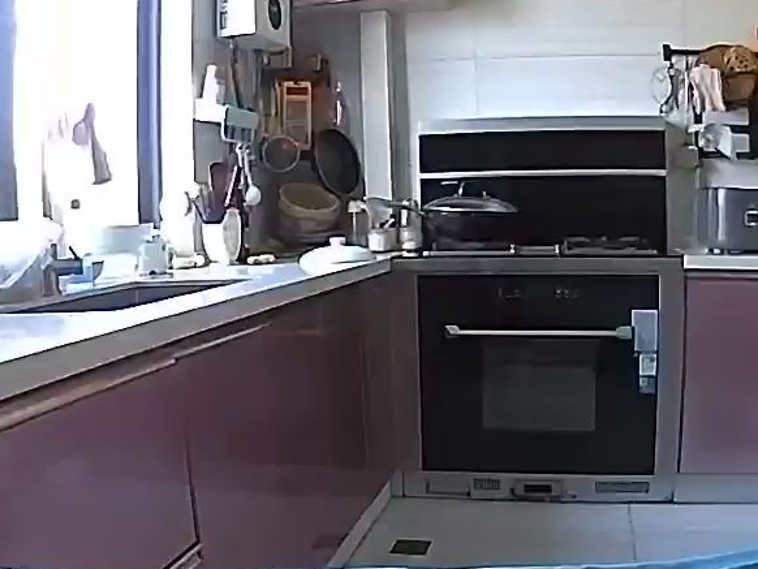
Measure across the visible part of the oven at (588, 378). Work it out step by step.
Physical span ≈ 81.7 cm
Edge pixels: (420, 374), (679, 381)
Span in pixels = sqrt((679 - 420)^2 + (381 - 374)^2) = 259 px
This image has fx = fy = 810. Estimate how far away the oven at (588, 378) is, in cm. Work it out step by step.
Depth = focal length * physical span / span in pixels = 810 * 81.7 / 259 = 255.5 cm
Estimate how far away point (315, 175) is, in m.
2.913
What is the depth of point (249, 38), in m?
2.506
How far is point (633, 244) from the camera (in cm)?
267.8
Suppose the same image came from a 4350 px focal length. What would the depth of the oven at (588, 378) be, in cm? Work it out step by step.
Depth = focal length * physical span / span in pixels = 4350 * 81.7 / 259 = 1372.2 cm
